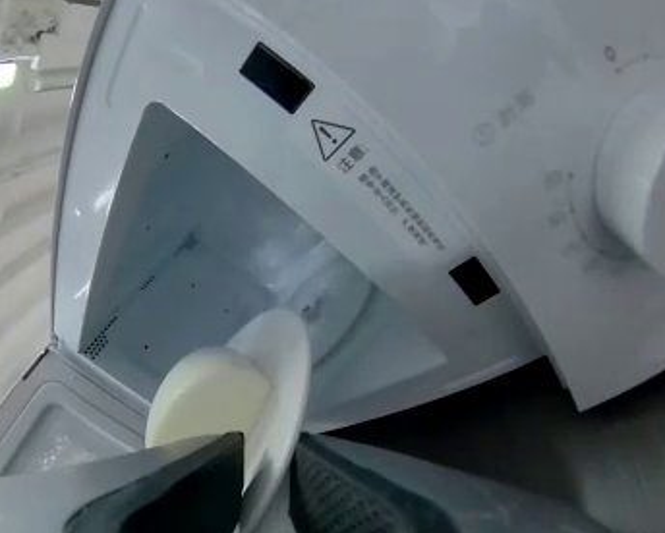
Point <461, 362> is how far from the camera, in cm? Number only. 14.6
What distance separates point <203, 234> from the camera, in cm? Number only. 43.1
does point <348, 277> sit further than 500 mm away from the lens no
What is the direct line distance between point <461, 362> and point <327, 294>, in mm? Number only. 183
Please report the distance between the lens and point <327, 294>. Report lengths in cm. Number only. 31.3
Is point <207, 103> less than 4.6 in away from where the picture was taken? yes
